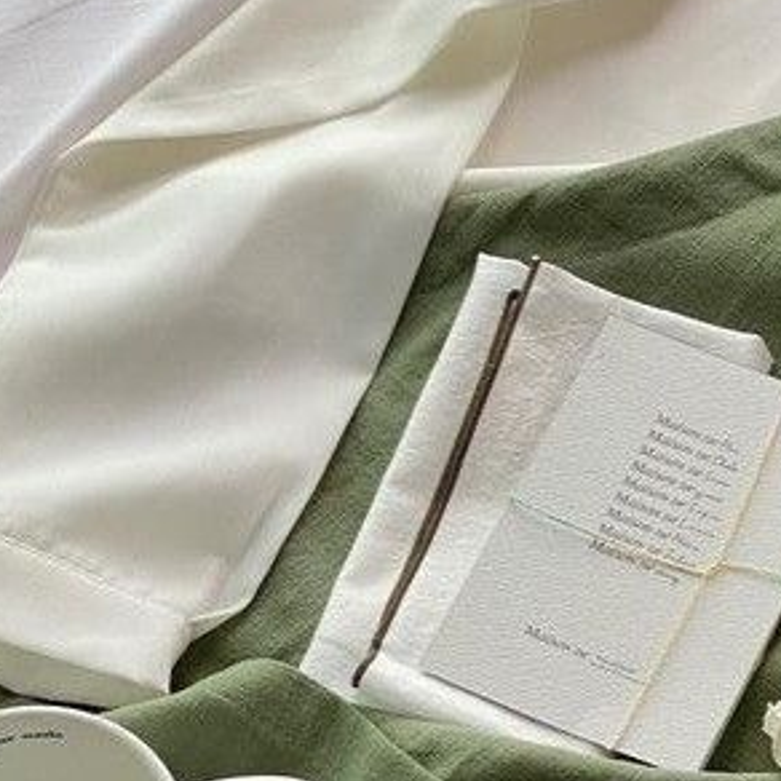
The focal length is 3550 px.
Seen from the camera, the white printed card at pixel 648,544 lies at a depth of 118.0 cm.
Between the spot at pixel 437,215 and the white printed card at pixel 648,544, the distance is 13.9 cm.
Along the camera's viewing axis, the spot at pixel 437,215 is 121.3 cm out.
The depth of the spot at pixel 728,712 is 115.9 cm.
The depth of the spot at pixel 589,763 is 113.9 cm.
